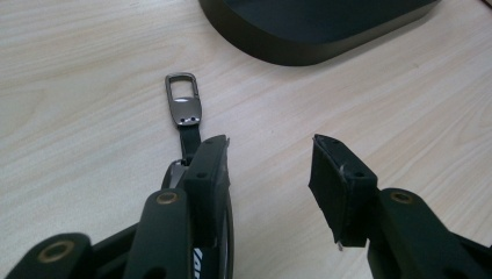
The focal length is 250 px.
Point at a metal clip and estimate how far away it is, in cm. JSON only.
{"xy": [185, 106], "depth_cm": 16.6}
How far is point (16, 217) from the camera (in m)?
0.133
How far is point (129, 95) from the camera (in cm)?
16.9
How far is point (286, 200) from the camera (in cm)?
17.0
